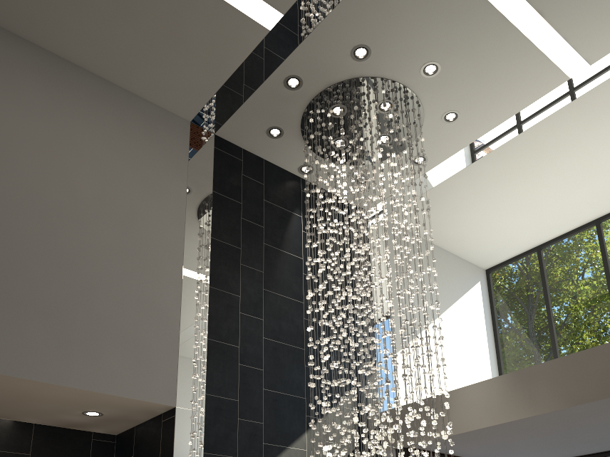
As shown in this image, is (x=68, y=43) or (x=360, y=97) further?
(x=360, y=97)

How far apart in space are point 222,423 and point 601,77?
4.99 m

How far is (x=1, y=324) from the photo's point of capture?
464 cm

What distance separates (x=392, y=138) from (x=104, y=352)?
3.50m

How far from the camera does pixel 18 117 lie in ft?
18.4

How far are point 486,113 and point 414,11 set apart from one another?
156cm

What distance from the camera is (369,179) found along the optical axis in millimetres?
6300

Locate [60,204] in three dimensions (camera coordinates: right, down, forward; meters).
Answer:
(-2.10, -0.19, 5.47)

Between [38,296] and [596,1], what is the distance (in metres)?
5.28

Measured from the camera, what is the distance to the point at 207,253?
6.29 meters

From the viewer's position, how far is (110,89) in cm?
643

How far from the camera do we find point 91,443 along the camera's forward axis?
19.3 feet

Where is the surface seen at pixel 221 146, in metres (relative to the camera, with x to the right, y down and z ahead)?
(-0.90, -0.85, 7.10)

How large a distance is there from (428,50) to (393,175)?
1145 mm

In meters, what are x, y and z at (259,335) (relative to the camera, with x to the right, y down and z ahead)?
(-0.47, 1.08, 6.24)

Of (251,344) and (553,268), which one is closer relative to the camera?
(251,344)

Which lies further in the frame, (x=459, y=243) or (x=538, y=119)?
(x=459, y=243)

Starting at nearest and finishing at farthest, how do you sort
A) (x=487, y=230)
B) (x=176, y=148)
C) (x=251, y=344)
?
(x=251, y=344) < (x=176, y=148) < (x=487, y=230)

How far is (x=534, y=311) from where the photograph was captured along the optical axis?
8.84m

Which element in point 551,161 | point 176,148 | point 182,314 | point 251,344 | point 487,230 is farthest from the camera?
point 487,230

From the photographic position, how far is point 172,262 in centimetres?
596

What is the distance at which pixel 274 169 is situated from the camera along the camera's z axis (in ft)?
24.6

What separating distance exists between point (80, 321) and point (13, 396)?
84cm
